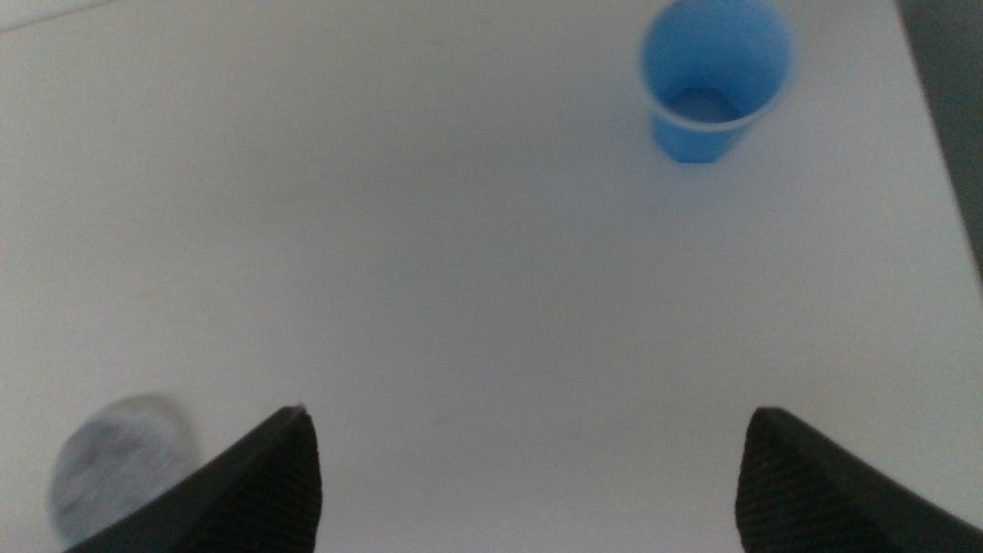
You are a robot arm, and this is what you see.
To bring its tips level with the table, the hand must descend 25.4 cm.
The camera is 37.6 cm above the table.
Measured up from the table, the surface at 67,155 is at 0.0 cm.
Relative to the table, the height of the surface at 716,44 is 5.2 cm.
